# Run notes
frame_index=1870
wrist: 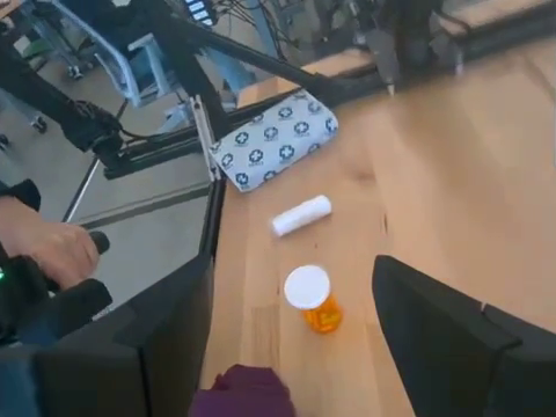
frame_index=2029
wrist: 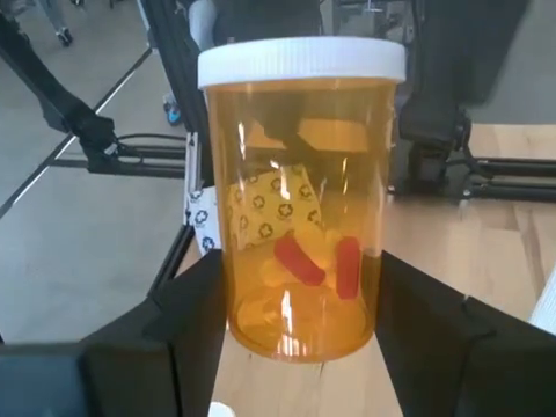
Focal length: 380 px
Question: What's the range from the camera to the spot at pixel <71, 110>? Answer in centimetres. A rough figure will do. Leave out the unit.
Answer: 66

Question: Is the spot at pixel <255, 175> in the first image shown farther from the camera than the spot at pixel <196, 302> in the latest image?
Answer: yep

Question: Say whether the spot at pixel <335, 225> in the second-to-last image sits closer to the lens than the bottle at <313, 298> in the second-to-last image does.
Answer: nope

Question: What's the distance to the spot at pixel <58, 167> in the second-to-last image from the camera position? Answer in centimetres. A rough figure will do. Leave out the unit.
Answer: 300

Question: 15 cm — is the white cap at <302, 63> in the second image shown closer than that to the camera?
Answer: yep

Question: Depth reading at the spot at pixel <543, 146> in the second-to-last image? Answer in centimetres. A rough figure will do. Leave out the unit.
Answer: 45

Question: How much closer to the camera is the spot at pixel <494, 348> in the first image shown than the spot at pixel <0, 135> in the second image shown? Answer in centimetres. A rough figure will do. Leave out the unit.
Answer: 248

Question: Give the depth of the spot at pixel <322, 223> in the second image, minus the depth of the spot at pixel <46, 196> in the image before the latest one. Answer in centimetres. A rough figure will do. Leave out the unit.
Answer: -264

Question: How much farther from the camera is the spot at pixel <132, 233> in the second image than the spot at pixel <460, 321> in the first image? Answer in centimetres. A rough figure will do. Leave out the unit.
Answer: 167

